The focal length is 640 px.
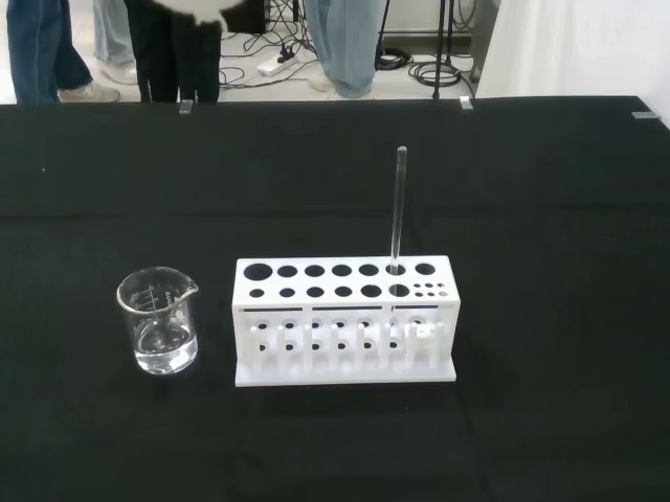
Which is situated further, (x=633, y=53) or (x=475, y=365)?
(x=633, y=53)

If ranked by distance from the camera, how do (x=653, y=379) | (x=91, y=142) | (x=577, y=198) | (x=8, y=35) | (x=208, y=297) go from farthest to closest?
(x=8, y=35) > (x=91, y=142) > (x=577, y=198) > (x=208, y=297) > (x=653, y=379)

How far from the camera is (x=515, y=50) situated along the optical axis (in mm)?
1777

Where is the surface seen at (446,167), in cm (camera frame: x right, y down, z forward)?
(16.9, -13.1, 99.3)

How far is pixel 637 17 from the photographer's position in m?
1.295

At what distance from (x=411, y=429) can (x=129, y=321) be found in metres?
0.293

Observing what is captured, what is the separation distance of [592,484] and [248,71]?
267.2 cm

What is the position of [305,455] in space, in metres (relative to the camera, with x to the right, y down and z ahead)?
(-0.031, 0.191, 0.601)

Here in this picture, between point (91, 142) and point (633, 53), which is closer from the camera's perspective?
point (91, 142)

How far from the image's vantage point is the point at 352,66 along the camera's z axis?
250.6cm

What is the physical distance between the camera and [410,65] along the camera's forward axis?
2.974m

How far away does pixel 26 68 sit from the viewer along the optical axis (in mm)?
2299

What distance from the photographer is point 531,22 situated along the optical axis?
168.6 centimetres

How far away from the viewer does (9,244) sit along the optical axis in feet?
2.717

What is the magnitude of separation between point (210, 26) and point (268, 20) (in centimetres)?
139.2

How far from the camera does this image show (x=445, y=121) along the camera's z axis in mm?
1108

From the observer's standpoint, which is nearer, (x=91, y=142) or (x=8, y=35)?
(x=91, y=142)

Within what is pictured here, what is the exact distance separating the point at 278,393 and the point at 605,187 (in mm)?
600

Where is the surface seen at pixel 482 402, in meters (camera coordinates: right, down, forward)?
(0.146, 0.153, 0.652)

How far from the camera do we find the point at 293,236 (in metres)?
0.853

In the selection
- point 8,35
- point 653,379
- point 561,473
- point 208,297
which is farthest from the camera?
point 8,35

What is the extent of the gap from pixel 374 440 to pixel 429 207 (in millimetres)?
397

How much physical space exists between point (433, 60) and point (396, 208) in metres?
2.599
